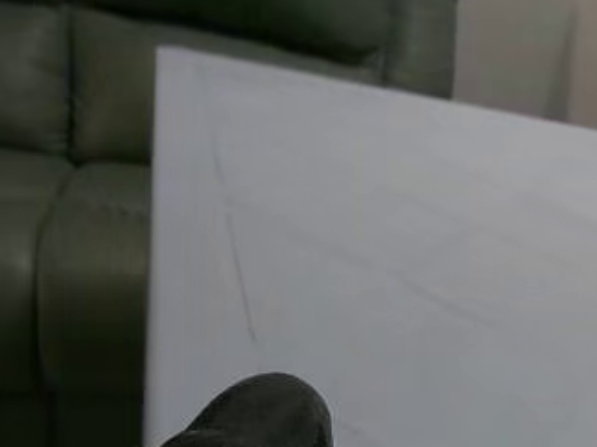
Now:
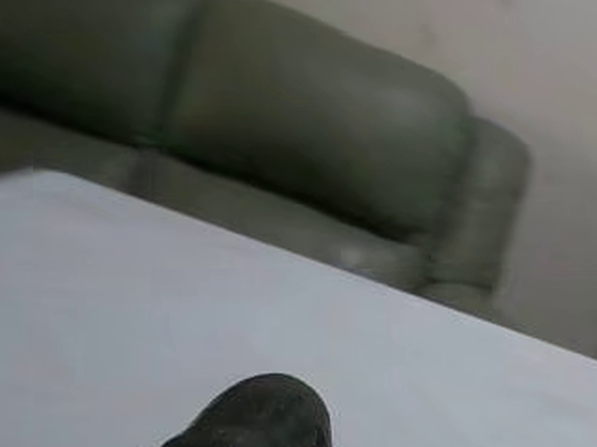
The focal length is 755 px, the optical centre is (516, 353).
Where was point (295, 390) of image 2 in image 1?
on the gripper
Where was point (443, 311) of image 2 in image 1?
[528, 125]
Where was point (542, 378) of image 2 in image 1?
out of view
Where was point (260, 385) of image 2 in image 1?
on the gripper
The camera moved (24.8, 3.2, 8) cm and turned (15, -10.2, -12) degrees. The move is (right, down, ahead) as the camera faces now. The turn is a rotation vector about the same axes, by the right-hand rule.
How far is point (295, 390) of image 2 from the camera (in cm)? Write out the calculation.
Same point in image 1: it moves with the camera, so can't triangulate
Depth ≈ 9.6 cm
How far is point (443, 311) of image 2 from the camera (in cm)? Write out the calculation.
Same point in image 1: (528, 125)
Lens distortion: small
Corrected for the turn = (528, 125) rotated by (-15, 10.2, 12) degrees = (687, 347)
Parallax in x = 687 - 443 = 244 px
Pixels from centre = 687 - 516 = 171 px
Depth = (focal length * move right - pixels from centre * move ahead) / parallax = (755 * 24.8 - 171 * 8) / 244 = (18724 - 1368) / 244 = 17356 / 244 = 71.1 cm
